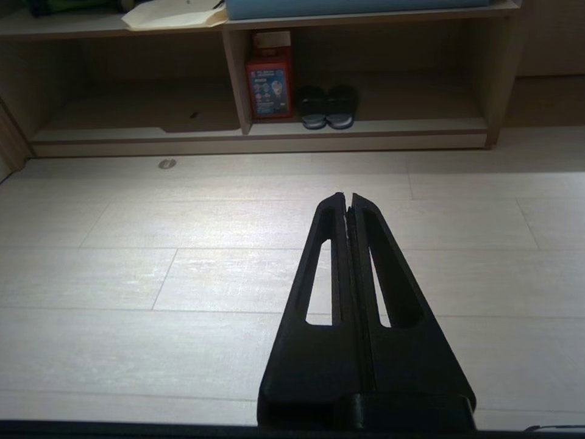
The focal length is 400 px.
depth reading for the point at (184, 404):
0.77 m.
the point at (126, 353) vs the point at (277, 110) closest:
The point at (126, 353).
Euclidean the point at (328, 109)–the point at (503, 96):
0.55 m.
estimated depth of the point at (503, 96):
1.16 m.
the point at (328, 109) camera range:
1.36 m.
